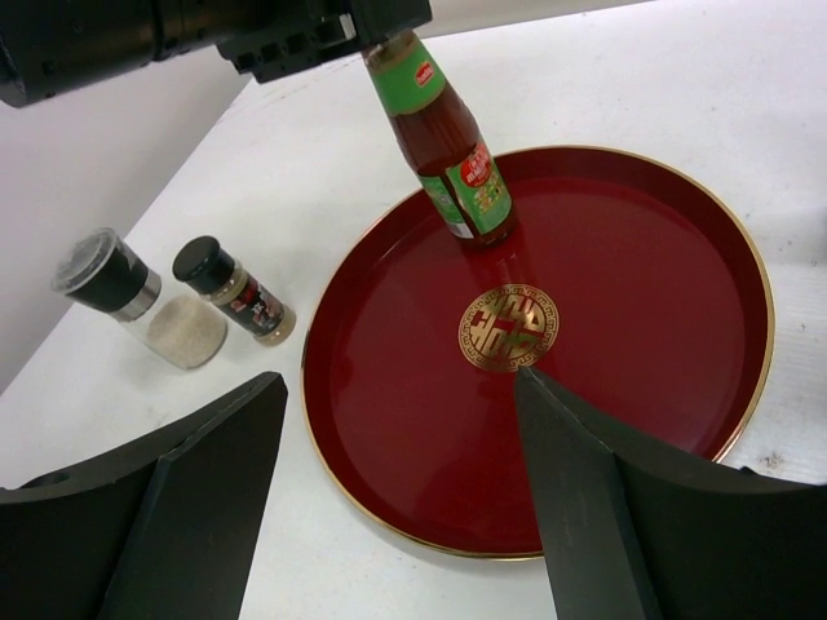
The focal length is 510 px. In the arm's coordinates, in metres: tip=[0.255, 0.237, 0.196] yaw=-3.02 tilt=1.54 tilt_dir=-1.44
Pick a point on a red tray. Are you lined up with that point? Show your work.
Red tray: pixel (627, 287)
Going straight down, the gripper lands at: (538, 530)
Error right in the image ≈ 0.082 m
Error up in the image ≈ 0.140 m
Image right, in the arm's axes = (cos(yaw), sin(yaw)) = (cos(-3.02), sin(-3.02)) = (-0.993, -0.121)
Image up, in the arm's axes = (-sin(yaw), cos(yaw)) = (0.121, -0.993)
Move = error right * image right + error up * image up = 0.082 * (-0.993, -0.121) + 0.140 * (0.121, -0.993) = (-0.064, -0.149) m
New position = tip + move = (0.255, 0.237) + (-0.064, -0.149) = (0.191, 0.088) m
Length of the move = sqrt((-0.064)^2 + (-0.149)^2) = 0.162 m
Lined up (within 0.02 m)? 0.162 >= 0.02, so no
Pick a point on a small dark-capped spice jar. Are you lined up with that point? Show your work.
Small dark-capped spice jar: pixel (202, 265)
Going straight down, the gripper lands at: (538, 530)
Error right in the image ≈ -0.190 m
Error up in the image ≈ 0.178 m
Image right, in the arm's axes = (cos(yaw), sin(yaw)) = (cos(-3.02), sin(-3.02)) = (-0.993, -0.121)
Image up, in the arm's axes = (-sin(yaw), cos(yaw)) = (0.121, -0.993)
Move = error right * image right + error up * image up = -0.190 * (-0.993, -0.121) + 0.178 * (0.121, -0.993) = (0.210, -0.154) m
New position = tip + move = (0.255, 0.237) + (0.210, -0.154) = (0.465, 0.083) m
Length of the move = sqrt(0.210^2 + (-0.154)^2) = 0.260 m
Lined up (within 0.02 m)? 0.260 >= 0.02, so no
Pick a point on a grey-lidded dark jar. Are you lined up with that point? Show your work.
Grey-lidded dark jar: pixel (98, 274)
Going straight down, the gripper lands at: (538, 530)
Error right in the image ≈ -0.265 m
Error up in the image ≈ 0.178 m
Image right, in the arm's axes = (cos(yaw), sin(yaw)) = (cos(-3.02), sin(-3.02)) = (-0.993, -0.121)
Image up, in the arm's axes = (-sin(yaw), cos(yaw)) = (0.121, -0.993)
Move = error right * image right + error up * image up = -0.265 * (-0.993, -0.121) + 0.178 * (0.121, -0.993) = (0.285, -0.145) m
New position = tip + move = (0.255, 0.237) + (0.285, -0.145) = (0.540, 0.092) m
Length of the move = sqrt(0.285^2 + (-0.145)^2) = 0.320 m
Lined up (within 0.02 m)? 0.320 >= 0.02, so no
